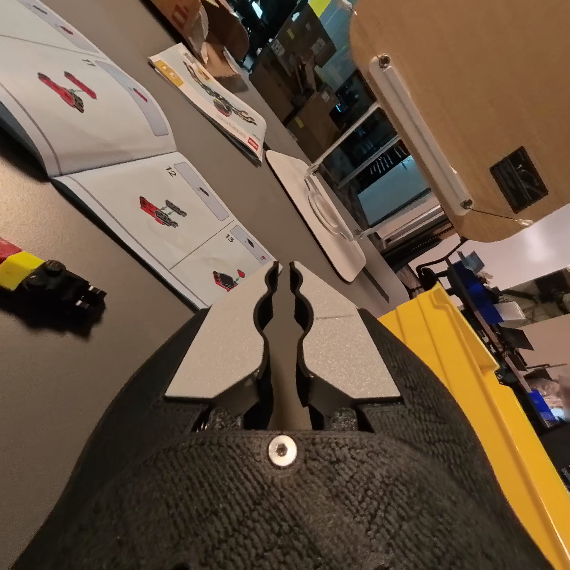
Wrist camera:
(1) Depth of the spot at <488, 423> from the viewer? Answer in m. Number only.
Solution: 0.167
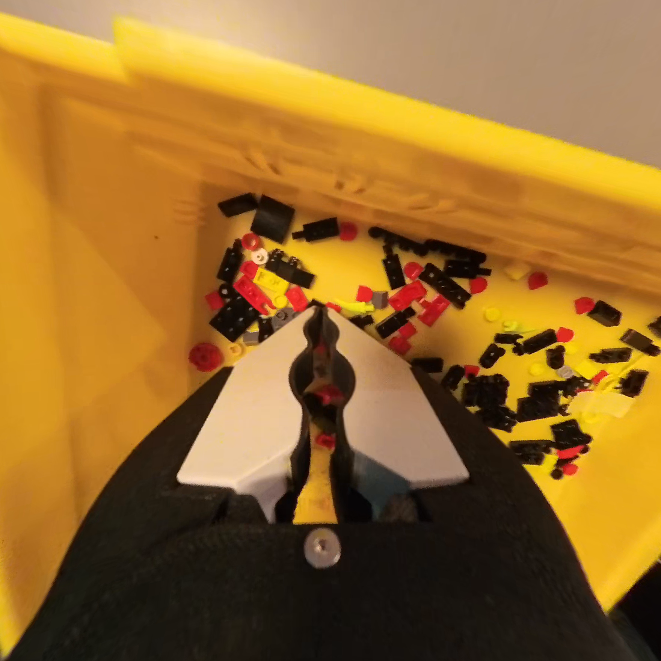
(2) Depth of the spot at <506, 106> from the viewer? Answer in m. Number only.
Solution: 0.136
